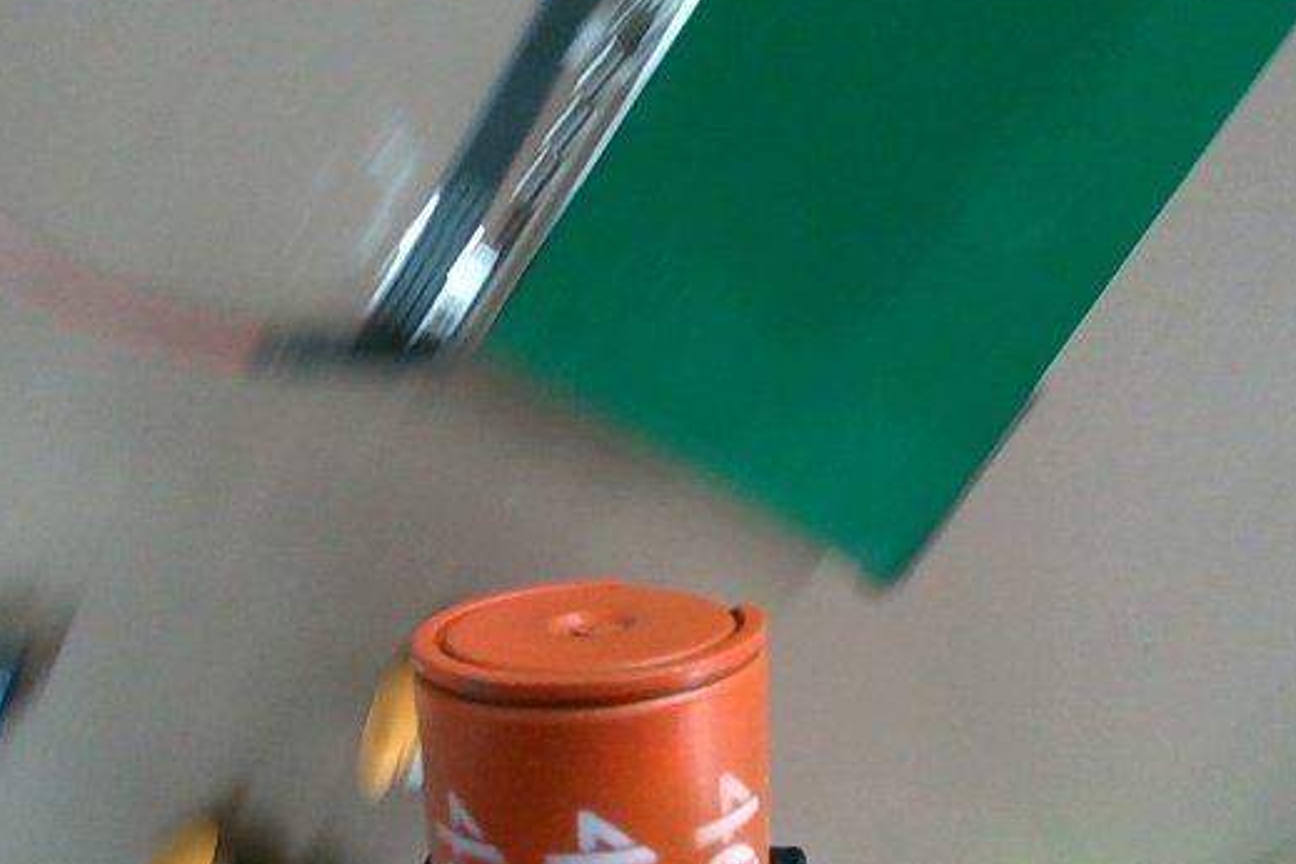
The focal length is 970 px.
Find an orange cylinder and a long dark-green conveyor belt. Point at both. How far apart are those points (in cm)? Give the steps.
Orange cylinder: pixel (595, 825), depth ~ 10.6 cm
Long dark-green conveyor belt: pixel (920, 201), depth ~ 25.9 cm
Offset across the image ~ 14.2 cm
Depth offset = 25.9 - 10.6 = 15.3 cm
Straight-line distance = sqrt(offset across the image**2 + depth offset**2) = sqrt(14.2**2 + 15.3**2) = 20.9 cm
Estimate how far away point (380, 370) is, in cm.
30.1
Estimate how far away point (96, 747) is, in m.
0.320
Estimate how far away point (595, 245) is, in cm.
23.9
